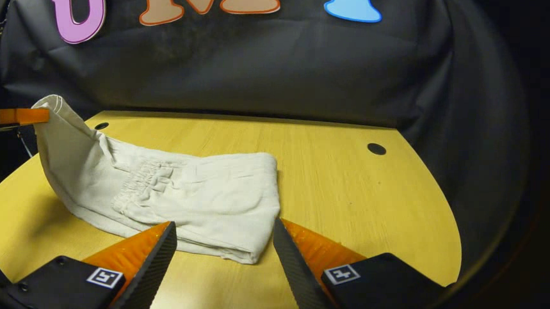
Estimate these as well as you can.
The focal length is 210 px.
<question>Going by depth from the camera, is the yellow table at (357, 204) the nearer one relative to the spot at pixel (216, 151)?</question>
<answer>Yes.</answer>
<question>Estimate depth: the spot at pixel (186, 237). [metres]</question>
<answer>Around 0.235 m.</answer>
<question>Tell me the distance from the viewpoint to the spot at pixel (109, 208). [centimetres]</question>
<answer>Around 24.9 cm.</answer>
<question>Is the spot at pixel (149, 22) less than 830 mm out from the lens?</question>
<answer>Yes.</answer>
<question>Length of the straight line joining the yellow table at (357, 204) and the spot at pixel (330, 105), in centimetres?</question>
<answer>Around 34.7 cm.</answer>
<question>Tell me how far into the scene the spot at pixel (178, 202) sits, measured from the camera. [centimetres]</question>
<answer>Around 28.4 cm.</answer>
